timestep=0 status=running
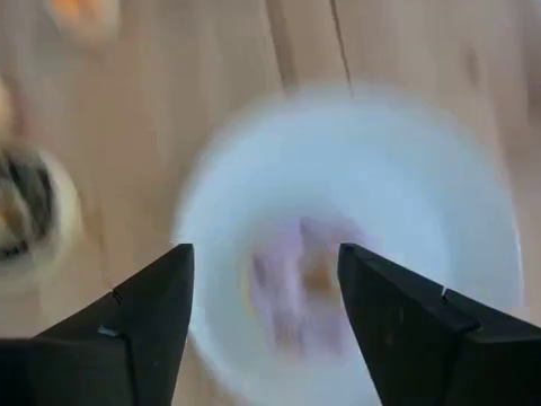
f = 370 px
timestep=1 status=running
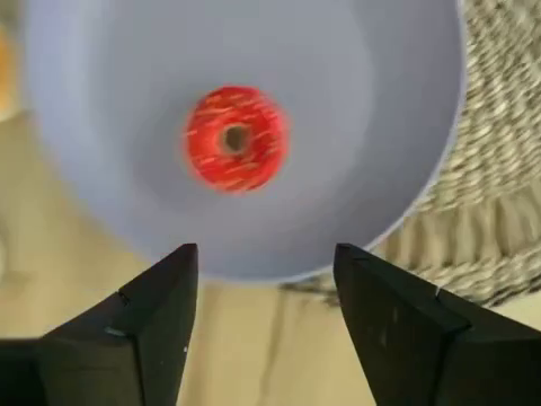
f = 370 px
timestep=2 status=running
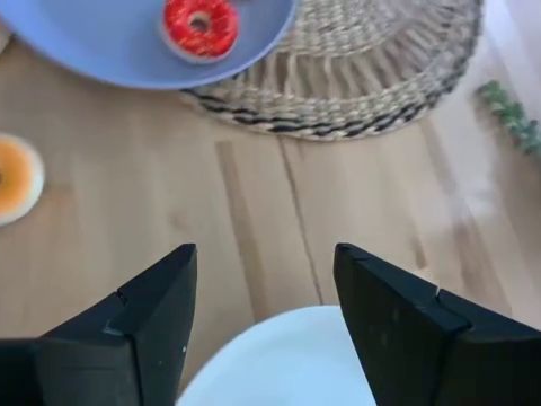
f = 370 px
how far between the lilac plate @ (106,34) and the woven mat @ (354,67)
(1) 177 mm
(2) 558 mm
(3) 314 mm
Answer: (1) 177 mm
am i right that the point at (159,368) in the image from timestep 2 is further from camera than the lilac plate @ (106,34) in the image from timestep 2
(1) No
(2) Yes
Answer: (1) No
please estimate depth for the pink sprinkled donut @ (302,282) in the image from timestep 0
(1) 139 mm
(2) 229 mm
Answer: (2) 229 mm
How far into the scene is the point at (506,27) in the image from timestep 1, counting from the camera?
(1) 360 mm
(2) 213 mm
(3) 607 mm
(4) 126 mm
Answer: (2) 213 mm
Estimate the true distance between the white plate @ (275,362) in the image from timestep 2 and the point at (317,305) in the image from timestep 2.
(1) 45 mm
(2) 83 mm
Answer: (1) 45 mm
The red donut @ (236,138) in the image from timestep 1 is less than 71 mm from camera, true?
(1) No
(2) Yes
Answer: (1) No
